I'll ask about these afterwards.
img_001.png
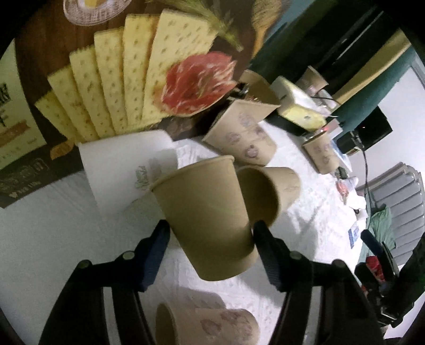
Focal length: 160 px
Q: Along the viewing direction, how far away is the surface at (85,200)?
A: 0.13 m
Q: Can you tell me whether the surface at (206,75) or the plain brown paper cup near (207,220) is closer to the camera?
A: the plain brown paper cup near (207,220)
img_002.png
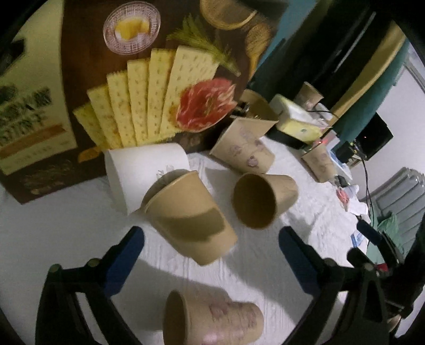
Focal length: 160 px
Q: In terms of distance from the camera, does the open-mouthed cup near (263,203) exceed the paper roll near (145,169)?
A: yes
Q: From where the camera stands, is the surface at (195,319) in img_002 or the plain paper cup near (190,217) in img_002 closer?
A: the surface at (195,319) in img_002
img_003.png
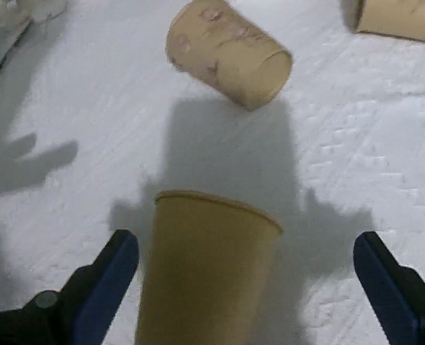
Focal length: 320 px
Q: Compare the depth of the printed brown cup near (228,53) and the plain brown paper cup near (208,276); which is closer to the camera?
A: the plain brown paper cup
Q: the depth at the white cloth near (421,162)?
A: 0.19 m
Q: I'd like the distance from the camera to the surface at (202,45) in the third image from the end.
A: 0.09 m
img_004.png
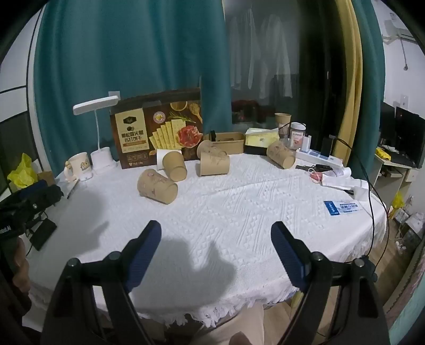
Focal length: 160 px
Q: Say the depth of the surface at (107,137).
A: 0.59 m
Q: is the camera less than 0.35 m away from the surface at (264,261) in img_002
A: yes
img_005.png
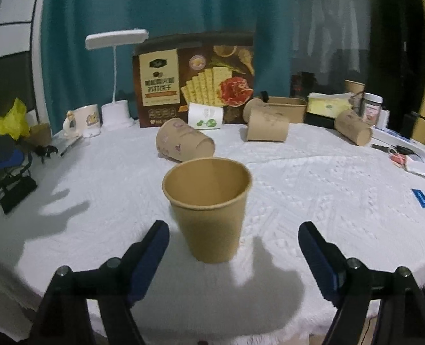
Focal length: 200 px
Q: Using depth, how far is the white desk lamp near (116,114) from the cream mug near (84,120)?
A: 0.11 m
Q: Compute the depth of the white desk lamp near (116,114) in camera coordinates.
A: 0.55 m
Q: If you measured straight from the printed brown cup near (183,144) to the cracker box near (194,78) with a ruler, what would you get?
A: 0.26 m
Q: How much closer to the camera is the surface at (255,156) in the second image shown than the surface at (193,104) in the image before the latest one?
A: 0.28 m
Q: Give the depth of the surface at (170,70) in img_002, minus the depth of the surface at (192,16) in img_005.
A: -0.35 m
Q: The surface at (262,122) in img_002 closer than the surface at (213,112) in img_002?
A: no
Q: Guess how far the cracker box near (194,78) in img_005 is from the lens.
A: 0.46 m
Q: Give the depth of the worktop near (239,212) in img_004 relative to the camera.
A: 0.34 m
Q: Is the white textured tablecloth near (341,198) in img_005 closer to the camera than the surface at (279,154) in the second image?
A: yes
